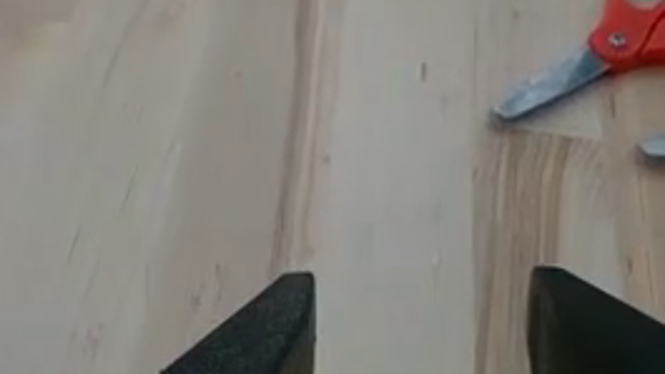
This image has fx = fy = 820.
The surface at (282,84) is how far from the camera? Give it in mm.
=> 255
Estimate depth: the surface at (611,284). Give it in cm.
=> 22.9
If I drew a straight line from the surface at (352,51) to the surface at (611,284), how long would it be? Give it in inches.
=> 4.3
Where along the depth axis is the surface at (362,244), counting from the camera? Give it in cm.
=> 22.7
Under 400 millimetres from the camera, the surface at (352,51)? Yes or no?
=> Yes.
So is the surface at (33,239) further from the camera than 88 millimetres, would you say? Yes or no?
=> Yes.
